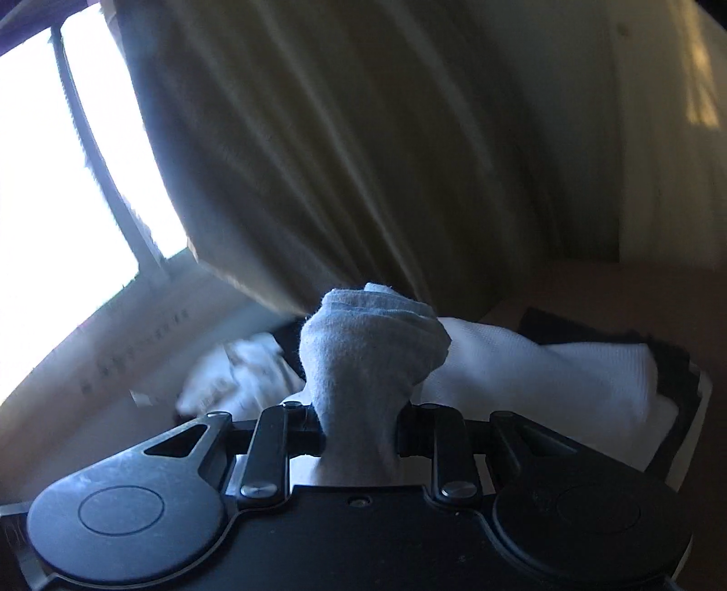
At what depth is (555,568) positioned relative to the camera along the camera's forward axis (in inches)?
1.28

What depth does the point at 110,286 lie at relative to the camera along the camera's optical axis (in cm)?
63.7

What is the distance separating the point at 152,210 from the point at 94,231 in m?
0.160

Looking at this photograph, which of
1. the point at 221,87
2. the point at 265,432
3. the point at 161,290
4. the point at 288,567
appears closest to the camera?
the point at 288,567

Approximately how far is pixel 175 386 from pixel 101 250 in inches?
14.84

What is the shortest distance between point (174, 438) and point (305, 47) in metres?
0.739

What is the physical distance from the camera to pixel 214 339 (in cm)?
74.1

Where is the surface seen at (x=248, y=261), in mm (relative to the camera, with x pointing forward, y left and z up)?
(586, 197, 99)

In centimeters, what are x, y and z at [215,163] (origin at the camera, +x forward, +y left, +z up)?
(54.0, 26.4, 28.4)

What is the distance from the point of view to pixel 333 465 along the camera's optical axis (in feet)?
0.316

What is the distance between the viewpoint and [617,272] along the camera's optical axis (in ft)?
1.625

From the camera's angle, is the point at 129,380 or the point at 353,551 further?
the point at 129,380

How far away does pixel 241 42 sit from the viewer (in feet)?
1.592

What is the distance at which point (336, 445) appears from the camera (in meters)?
0.097

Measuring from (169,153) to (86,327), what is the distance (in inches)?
17.76

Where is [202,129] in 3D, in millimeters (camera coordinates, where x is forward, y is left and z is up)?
(513, 291, 351)

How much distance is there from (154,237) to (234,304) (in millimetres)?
259

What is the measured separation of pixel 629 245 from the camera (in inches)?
21.75

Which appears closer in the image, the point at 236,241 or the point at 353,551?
the point at 353,551

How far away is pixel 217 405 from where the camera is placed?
0.541 meters

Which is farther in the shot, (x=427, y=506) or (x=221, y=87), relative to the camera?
(x=221, y=87)

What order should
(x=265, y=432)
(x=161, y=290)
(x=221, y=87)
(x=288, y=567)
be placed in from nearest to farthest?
(x=288, y=567), (x=265, y=432), (x=221, y=87), (x=161, y=290)

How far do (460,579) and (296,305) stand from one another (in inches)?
24.35
